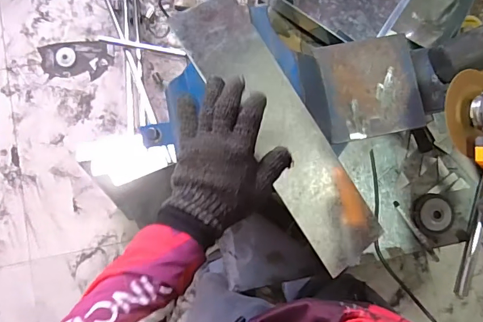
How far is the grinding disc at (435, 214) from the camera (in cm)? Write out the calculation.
Opposite edges: (411, 214), (454, 214)
Real size ≈ 8.4 cm
Apparent size = 454 - 411 = 43 px
Focal length ≈ 410 px
Depth = focal length × real size / apparent size = 410 × 8.4 / 43 = 80.1 cm
